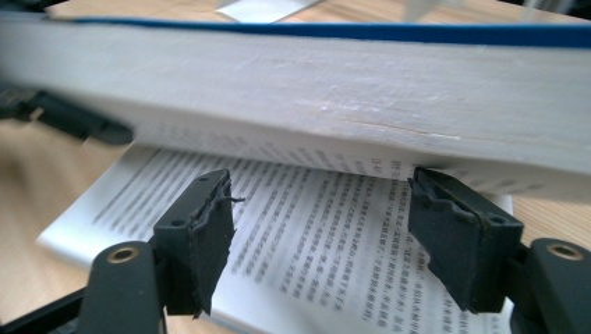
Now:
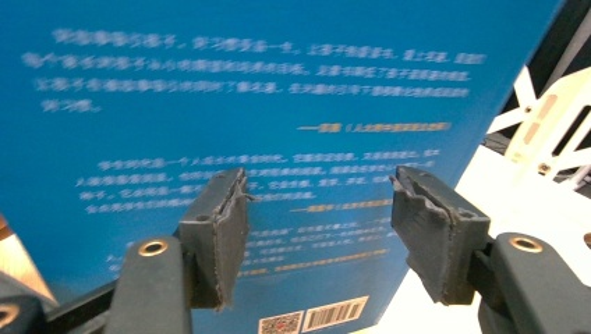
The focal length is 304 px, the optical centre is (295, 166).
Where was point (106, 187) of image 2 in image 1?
moved
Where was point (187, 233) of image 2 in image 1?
moved
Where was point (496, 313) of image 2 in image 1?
on the gripper
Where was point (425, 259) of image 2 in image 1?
on the gripper
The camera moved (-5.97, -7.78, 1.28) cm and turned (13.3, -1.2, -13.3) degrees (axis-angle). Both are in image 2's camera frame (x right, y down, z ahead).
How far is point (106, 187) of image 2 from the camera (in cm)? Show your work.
In image 1: it moved, so can't triangulate
Estimated depth ≈ 10.6 cm
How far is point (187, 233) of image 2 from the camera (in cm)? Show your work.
In image 1: it moved, so can't triangulate
Estimated depth ≈ 6.7 cm
